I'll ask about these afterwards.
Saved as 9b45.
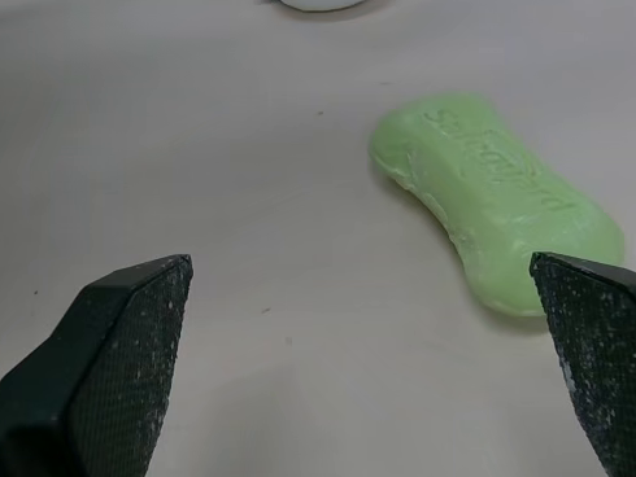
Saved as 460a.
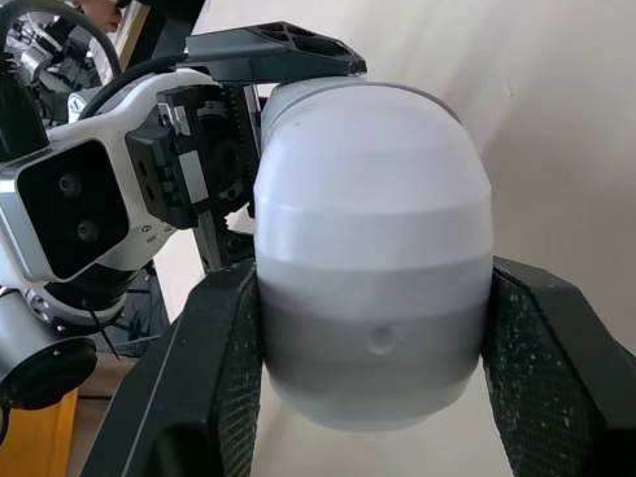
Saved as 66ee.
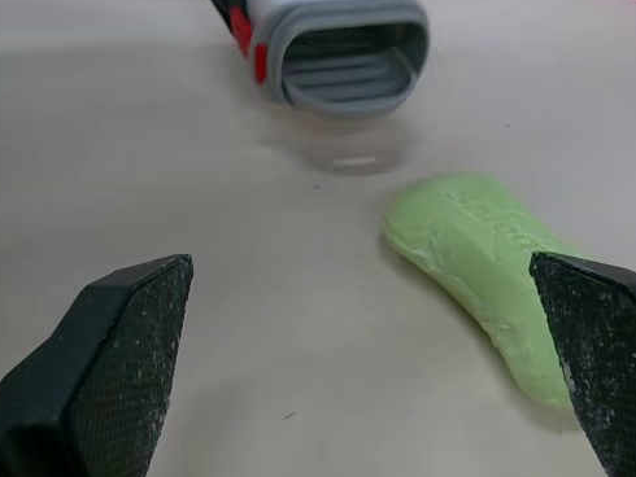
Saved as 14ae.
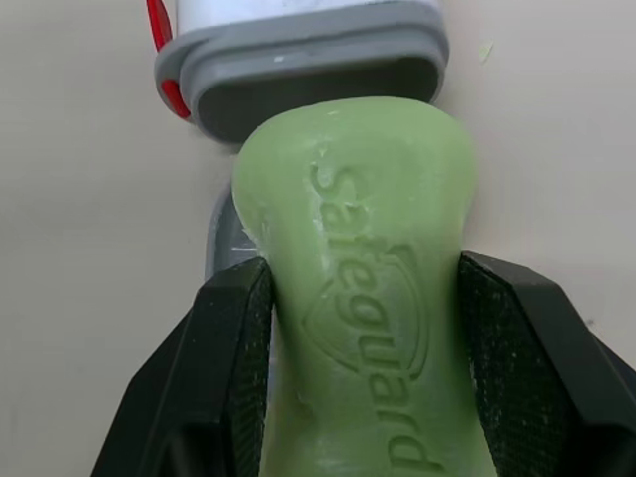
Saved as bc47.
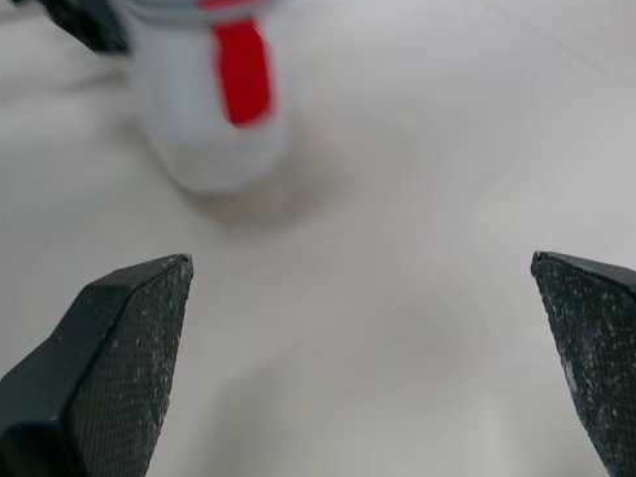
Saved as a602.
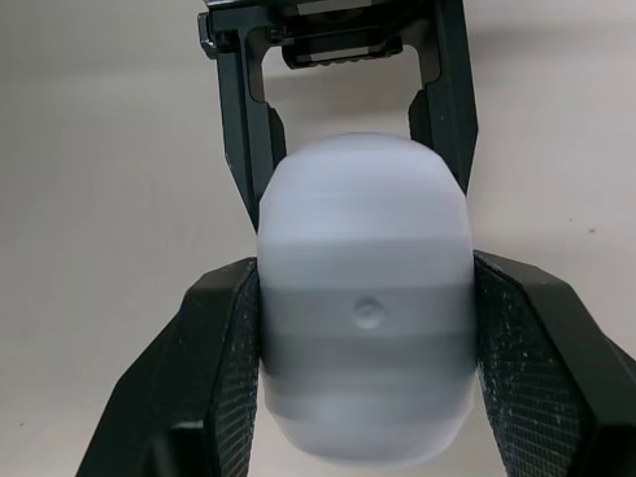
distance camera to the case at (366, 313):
8.5 centimetres
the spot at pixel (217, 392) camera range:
6.2 centimetres
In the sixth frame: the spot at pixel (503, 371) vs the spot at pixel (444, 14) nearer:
The spot at pixel (503, 371)
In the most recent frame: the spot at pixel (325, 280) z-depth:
8.6 centimetres
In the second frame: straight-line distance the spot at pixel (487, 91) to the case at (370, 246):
17.0 centimetres
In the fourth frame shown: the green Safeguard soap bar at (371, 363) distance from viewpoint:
8.7 centimetres
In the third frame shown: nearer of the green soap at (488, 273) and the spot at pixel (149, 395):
The spot at pixel (149, 395)
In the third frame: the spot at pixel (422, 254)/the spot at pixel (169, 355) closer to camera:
The spot at pixel (169, 355)
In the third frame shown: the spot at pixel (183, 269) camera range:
10.0 centimetres
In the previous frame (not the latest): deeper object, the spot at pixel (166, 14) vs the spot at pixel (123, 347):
The spot at pixel (166, 14)
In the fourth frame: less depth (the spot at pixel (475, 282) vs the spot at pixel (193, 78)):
The spot at pixel (475, 282)
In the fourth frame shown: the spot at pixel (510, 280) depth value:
7.6 centimetres
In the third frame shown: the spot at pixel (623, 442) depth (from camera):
7.4 centimetres
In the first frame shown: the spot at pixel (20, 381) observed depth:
5.9 centimetres
